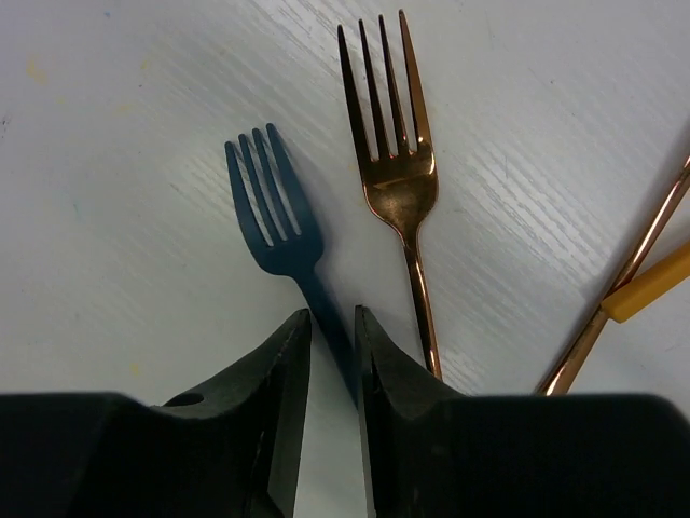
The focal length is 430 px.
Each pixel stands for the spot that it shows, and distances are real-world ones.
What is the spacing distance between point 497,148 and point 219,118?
8.8 cm

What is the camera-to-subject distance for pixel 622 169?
0.127 meters

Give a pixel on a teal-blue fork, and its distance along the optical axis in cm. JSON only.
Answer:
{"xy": [275, 216], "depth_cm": 13.9}

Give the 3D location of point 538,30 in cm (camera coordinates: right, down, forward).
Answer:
(5.4, -6.6, 11.9)

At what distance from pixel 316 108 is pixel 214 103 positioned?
0.109 ft

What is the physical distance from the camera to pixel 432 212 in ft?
0.450

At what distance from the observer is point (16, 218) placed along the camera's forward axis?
0.509 ft

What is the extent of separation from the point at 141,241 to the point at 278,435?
3.65 inches

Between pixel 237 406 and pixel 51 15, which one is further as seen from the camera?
pixel 51 15

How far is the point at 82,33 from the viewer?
5.27 inches

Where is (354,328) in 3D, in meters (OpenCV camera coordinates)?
(0.003, 0.024, 0.151)

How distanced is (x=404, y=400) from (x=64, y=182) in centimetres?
14.4

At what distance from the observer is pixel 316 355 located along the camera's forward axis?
0.156m

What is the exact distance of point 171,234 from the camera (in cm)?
15.0

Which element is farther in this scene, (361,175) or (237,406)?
(361,175)

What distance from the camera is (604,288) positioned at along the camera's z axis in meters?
0.138

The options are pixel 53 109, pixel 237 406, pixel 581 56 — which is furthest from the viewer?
pixel 53 109

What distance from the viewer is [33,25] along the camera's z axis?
135mm

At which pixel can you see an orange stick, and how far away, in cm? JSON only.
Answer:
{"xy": [652, 286], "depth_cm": 12.9}

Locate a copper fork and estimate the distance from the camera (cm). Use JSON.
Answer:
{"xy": [397, 183], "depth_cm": 13.3}
